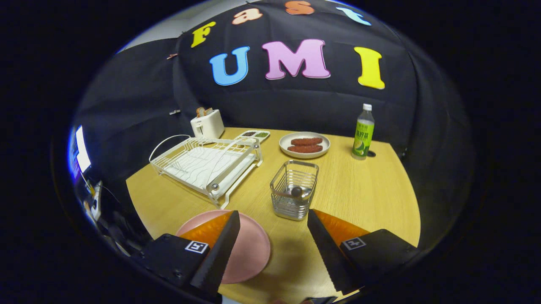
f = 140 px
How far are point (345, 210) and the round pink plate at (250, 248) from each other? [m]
Point (345, 210) and the round pink plate at (250, 248) sit about 0.222 m from each other.
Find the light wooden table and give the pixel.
(372, 194)
